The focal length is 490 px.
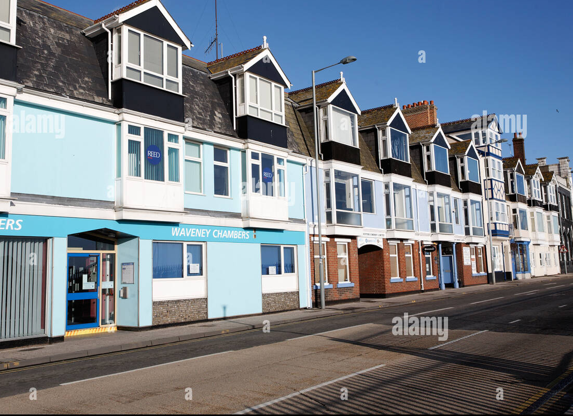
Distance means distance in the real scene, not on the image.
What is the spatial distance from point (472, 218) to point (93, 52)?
32962 mm

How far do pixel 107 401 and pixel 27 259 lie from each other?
822 centimetres

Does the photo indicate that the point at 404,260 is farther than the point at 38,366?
Yes

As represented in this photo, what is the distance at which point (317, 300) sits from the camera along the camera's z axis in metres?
24.1

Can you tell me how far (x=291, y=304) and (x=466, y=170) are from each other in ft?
80.4

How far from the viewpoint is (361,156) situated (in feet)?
97.2

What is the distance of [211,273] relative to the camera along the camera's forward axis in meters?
18.9

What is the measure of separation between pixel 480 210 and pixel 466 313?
25905 mm

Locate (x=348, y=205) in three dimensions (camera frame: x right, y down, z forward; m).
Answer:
(3.34, -0.15, 26.83)

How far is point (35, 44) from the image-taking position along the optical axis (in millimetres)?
15311

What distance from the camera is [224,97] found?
71.6 ft

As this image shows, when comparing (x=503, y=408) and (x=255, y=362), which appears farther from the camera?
(x=255, y=362)

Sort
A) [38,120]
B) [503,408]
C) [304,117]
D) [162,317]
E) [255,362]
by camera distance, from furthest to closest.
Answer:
[304,117]
[162,317]
[38,120]
[255,362]
[503,408]

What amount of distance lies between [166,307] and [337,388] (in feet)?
35.0

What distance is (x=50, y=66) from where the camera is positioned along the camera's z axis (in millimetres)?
15288

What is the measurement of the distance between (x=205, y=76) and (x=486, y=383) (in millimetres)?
17524

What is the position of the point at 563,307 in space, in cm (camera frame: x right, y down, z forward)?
(1096, 396, 1996)

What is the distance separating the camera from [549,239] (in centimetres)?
6001

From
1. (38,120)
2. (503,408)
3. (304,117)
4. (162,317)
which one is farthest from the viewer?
(304,117)

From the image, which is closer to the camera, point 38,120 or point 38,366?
point 38,366

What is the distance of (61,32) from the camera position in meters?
16.5

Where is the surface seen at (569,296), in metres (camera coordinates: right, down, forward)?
(14.11, 4.44, 25.19)

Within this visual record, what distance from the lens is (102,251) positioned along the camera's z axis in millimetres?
16602
